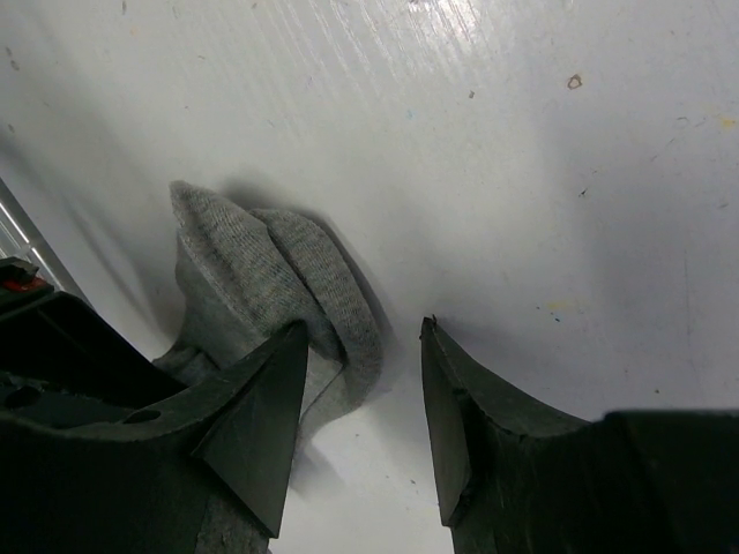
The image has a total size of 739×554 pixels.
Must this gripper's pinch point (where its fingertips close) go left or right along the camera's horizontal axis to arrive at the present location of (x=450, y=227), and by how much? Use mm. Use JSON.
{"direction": "right", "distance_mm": 26}

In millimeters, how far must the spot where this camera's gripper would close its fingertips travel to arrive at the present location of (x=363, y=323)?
3

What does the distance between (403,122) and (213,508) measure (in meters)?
0.097

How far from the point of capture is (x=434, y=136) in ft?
0.385

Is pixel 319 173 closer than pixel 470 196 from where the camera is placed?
No

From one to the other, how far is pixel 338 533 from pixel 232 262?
0.189 metres

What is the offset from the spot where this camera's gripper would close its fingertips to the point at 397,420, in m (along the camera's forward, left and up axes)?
(0.033, -0.013, -0.040)

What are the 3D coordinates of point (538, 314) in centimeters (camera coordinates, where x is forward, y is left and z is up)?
(12.8, -4.5, -1.1)

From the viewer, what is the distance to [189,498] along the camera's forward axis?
0.062m

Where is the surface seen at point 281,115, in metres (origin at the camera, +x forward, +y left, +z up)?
(0.138, 0.030, 0.048)

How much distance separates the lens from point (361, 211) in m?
0.140

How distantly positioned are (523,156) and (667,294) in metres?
0.048

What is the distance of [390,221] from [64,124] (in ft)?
0.524

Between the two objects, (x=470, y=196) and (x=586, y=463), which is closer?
(x=586, y=463)

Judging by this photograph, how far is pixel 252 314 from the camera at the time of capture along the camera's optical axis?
158mm

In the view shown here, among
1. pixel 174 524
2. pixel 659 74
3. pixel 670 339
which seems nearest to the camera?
pixel 174 524

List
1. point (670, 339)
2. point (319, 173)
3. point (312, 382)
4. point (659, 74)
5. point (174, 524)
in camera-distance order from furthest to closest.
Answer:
point (312, 382) → point (319, 173) → point (670, 339) → point (659, 74) → point (174, 524)

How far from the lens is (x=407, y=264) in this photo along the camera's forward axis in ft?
0.466

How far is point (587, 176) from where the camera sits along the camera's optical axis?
0.104 meters

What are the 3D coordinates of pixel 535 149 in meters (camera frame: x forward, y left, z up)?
(0.107, -0.037, 0.030)

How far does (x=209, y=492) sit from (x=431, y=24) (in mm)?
105

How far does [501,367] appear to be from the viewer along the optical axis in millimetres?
144

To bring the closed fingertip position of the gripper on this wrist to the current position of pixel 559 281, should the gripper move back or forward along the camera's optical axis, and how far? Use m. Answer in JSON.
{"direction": "back", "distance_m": 0.029}

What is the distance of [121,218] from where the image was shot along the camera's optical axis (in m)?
0.209

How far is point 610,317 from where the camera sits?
118 mm

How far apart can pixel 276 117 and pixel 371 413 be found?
12.0 cm
